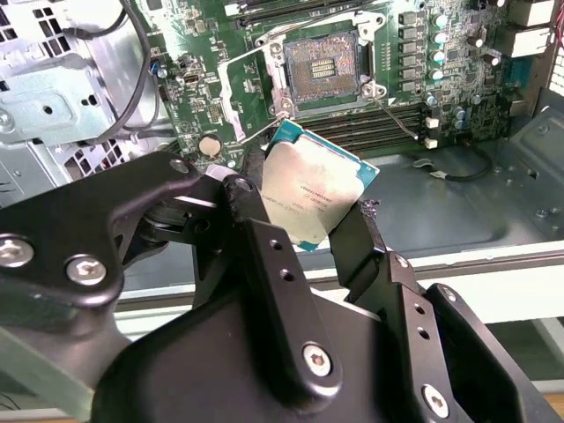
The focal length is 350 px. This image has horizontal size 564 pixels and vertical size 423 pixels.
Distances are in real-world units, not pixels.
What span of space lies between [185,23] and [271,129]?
111 millimetres

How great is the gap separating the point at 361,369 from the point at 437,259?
0.16 m

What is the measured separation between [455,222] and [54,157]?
29.8cm

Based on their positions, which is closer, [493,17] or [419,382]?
[419,382]

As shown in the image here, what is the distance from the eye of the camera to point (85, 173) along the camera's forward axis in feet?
0.95

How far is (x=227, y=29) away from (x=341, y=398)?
28.0 cm

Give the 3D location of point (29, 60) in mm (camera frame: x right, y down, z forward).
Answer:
(-177, -105, 243)

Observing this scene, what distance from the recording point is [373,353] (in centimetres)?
8.0

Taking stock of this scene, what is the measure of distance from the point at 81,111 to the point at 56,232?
8.00 inches

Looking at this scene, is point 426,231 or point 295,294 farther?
point 426,231

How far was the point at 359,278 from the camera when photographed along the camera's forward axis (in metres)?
0.13

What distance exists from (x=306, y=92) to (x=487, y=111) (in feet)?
0.54

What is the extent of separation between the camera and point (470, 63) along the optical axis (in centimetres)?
28.4

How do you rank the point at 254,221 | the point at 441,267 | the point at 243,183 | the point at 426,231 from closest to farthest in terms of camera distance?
the point at 254,221 < the point at 243,183 < the point at 441,267 < the point at 426,231

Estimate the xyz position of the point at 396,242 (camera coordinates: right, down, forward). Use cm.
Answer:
(8.1, 2.3, 24.4)

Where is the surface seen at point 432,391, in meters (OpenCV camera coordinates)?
(0.030, 0.036, 0.068)

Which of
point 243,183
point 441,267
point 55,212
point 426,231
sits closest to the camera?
point 55,212

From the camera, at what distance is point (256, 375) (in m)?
0.06

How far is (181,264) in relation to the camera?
0.855 feet

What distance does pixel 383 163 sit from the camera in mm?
334

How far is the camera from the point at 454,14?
0.868 feet

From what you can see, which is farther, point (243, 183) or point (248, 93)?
point (248, 93)

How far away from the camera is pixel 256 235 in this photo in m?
0.09
